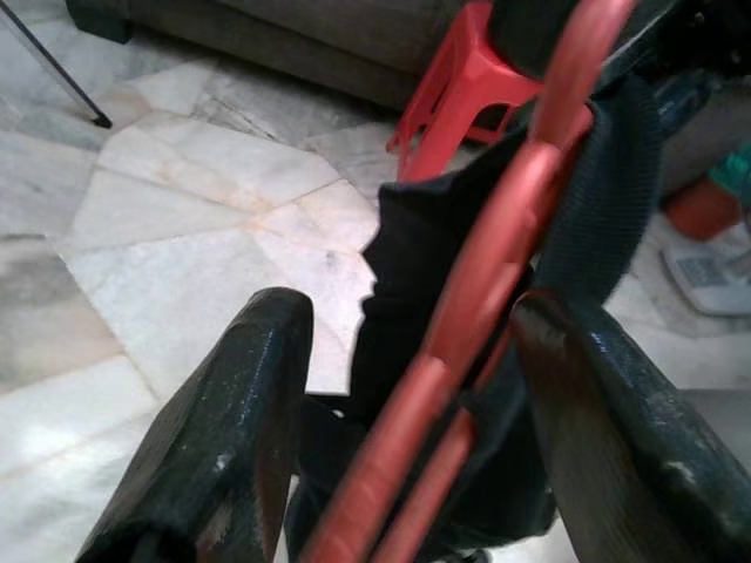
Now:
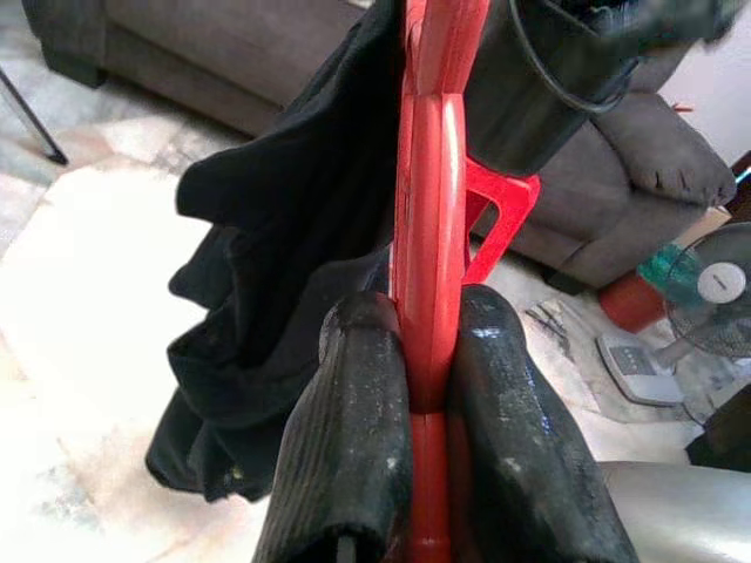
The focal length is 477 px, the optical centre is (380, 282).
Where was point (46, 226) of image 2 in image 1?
[103, 191]
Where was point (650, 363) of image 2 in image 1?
[722, 272]
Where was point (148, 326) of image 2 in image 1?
[210, 279]
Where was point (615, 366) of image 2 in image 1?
[683, 279]
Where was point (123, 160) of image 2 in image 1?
[163, 115]
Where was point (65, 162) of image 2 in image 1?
[109, 125]
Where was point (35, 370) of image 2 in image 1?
[117, 327]
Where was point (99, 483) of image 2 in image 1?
hidden
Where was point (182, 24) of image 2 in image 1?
out of view
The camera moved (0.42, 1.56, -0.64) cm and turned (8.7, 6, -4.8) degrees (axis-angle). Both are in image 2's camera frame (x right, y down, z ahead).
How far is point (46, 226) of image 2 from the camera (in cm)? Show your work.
Match in image 1: (103, 191)
Lens distortion: small
With the camera's turn undone = (103, 191) rotated by (-8.7, -6, 4.8) degrees = (45, 235)
Disparity in y = 235 − 226 = 9 px, too small to triangulate
Estimated depth ≈ 91.3 cm
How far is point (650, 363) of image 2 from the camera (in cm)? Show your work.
Match in image 1: (722, 272)
Lens distortion: small
With the camera's turn undone = (722, 272) rotated by (-8.7, -6, 4.8) degrees = (652, 368)
Disparity in y = 368 − 363 = 5 px, too small to triangulate
Estimated depth ≈ 158.3 cm
